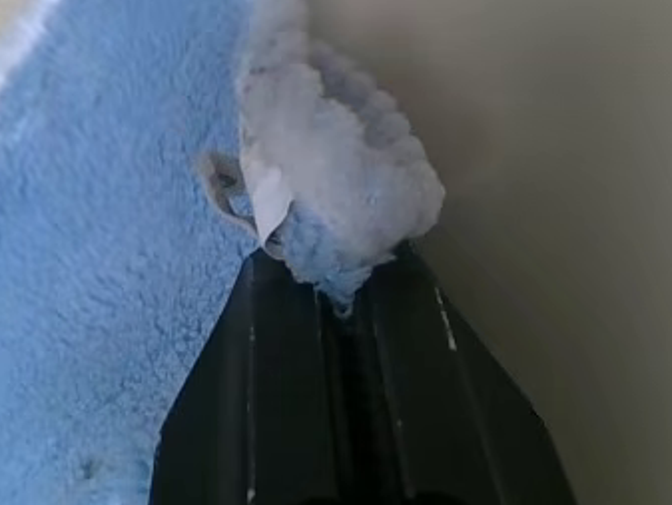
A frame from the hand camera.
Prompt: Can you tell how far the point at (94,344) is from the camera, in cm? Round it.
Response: 11 centimeters

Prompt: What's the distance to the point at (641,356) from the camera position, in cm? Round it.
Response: 8 centimeters

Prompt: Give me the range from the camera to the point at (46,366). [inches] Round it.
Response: 5 inches

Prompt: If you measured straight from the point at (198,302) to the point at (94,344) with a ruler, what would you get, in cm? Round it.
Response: 2 centimeters

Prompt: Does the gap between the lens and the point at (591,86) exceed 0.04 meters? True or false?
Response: true

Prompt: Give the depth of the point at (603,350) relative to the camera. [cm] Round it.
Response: 8 centimeters

